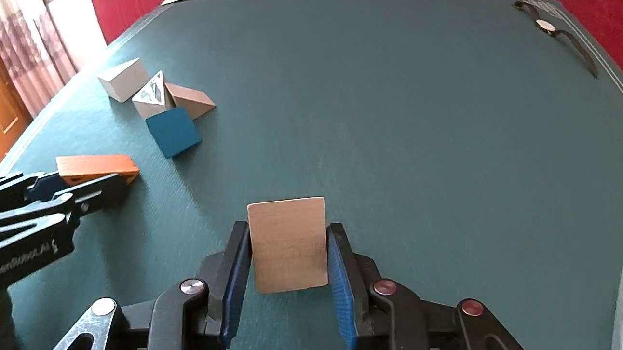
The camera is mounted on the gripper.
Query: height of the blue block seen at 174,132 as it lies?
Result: It stands 3.1 centimetres high.
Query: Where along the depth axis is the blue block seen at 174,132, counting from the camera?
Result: It's about 19.2 centimetres away.
